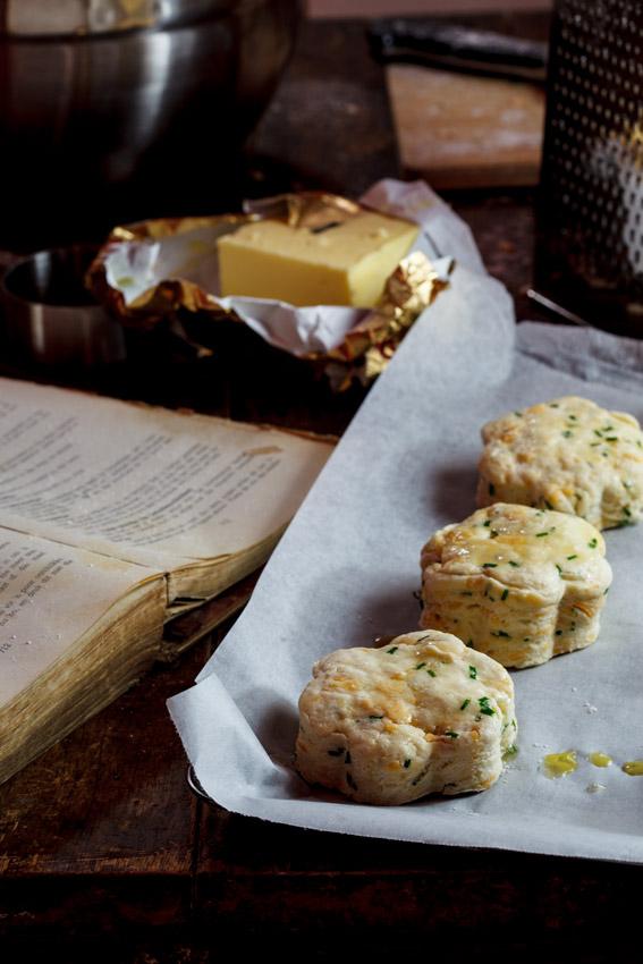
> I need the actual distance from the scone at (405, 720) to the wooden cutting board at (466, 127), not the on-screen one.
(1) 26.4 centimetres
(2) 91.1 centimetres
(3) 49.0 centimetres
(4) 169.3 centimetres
3
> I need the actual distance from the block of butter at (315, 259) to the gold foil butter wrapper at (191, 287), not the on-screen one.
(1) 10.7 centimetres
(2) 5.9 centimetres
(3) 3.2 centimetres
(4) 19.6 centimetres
2
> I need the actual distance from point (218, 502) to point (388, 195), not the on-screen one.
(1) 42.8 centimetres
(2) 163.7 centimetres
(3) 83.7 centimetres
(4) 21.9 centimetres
4
